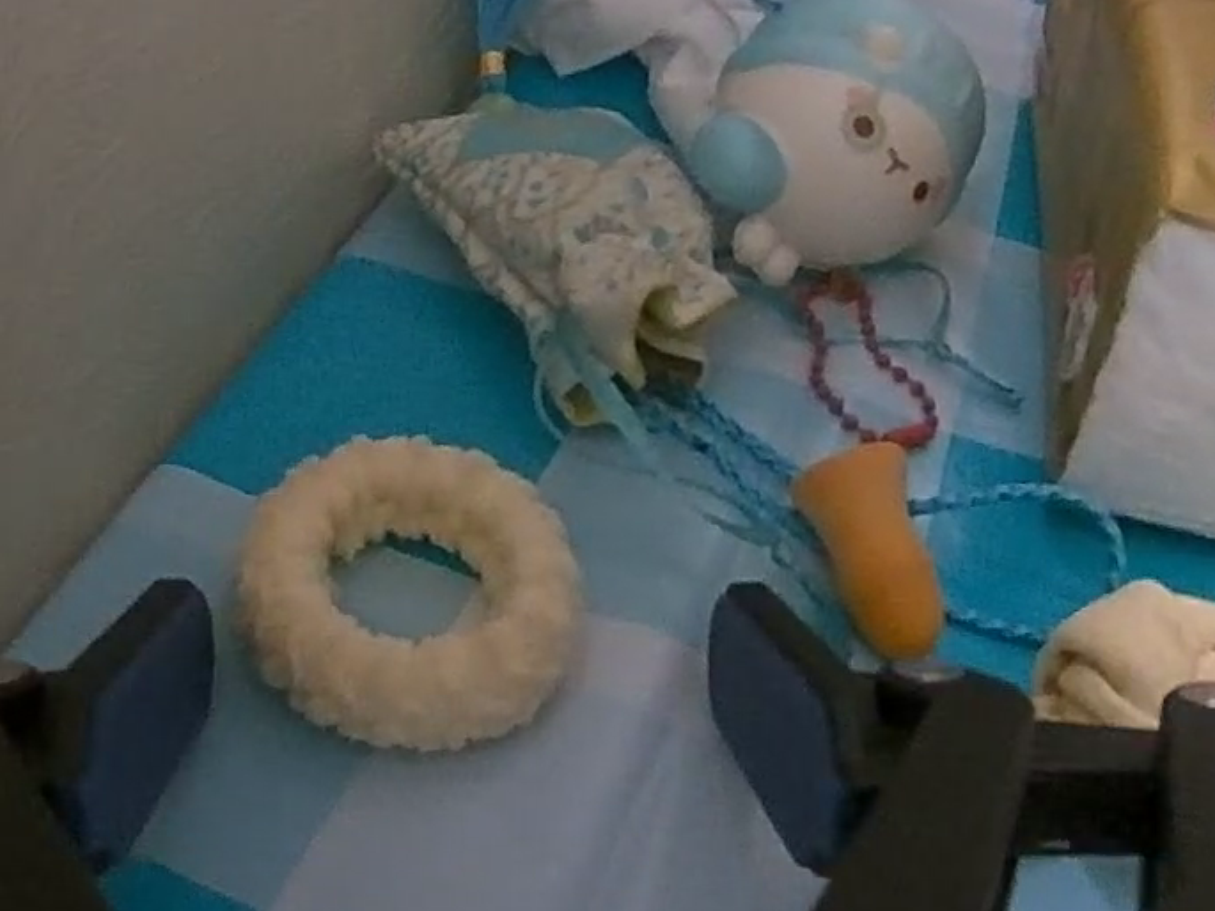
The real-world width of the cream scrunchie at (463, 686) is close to 4.3 centimeters.
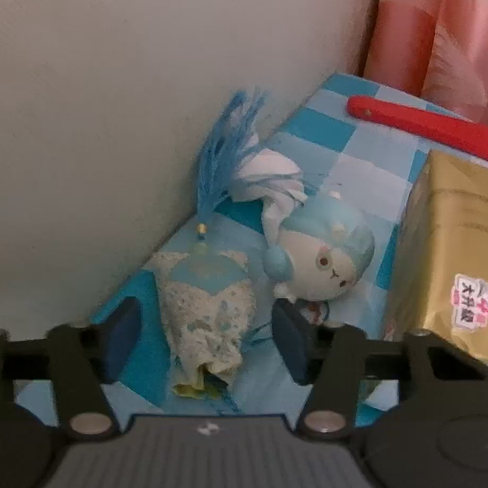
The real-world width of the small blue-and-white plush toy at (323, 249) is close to 5.5 centimeters.
